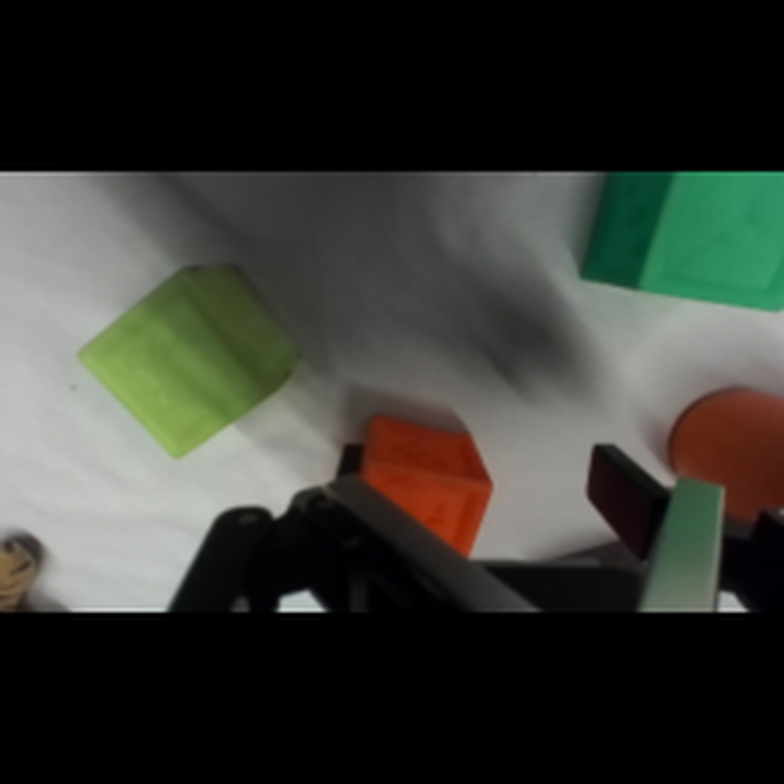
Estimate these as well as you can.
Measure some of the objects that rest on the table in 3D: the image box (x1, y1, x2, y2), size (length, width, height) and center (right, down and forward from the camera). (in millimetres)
- green block: [80, 266, 298, 458], [56, 54, 52], [-78, -16, 184] mm

